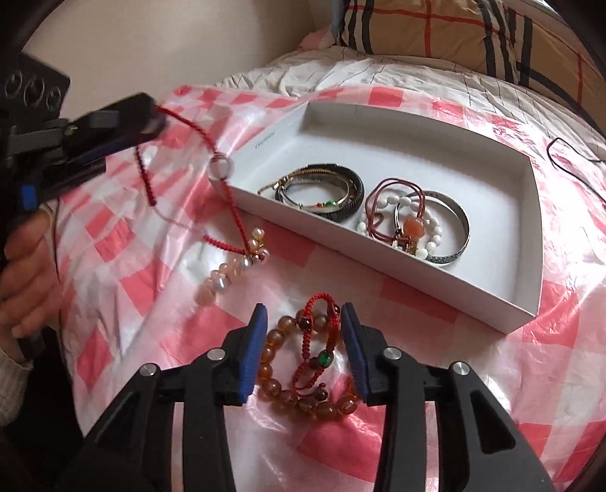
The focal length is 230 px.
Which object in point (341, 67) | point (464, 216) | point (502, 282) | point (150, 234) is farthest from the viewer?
point (341, 67)

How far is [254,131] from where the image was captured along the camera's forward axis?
288 millimetres

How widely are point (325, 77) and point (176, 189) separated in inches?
16.94

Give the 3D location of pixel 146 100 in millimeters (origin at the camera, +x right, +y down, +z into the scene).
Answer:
(-66, -65, 64)

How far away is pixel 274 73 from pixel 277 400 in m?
0.75

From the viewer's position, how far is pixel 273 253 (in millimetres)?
182

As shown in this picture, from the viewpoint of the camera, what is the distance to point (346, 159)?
9.17 inches

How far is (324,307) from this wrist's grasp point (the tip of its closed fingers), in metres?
0.02

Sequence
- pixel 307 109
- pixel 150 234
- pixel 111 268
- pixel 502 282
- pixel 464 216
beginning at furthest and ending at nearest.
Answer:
pixel 307 109 > pixel 150 234 > pixel 111 268 > pixel 464 216 > pixel 502 282

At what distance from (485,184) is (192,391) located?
27.1 centimetres

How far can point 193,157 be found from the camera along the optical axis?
29.1cm

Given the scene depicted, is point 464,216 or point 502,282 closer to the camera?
point 502,282

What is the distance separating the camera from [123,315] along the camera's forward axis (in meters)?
0.15

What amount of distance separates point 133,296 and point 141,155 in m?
0.35

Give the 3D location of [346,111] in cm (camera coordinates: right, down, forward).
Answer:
(5.4, -18.1, 25.3)

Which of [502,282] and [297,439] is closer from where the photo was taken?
[297,439]

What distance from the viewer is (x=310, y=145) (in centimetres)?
26.3

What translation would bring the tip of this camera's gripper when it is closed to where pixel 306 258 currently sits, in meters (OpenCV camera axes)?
(0.001, -0.033, 0.044)

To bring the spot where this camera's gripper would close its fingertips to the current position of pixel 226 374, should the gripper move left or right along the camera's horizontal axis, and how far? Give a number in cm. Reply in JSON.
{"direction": "left", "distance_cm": 2.8}

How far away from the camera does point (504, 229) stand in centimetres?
14.6

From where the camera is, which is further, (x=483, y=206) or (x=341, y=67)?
(x=341, y=67)

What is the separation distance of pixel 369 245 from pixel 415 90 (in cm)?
46.5

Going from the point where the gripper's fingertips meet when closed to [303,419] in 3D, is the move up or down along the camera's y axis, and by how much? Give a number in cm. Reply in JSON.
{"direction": "down", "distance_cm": 5.6}

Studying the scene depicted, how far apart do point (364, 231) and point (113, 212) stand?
375 millimetres

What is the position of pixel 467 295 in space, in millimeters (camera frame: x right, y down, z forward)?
(94, 24, 109)

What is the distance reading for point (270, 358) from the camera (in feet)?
0.43

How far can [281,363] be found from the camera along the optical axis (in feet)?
0.42
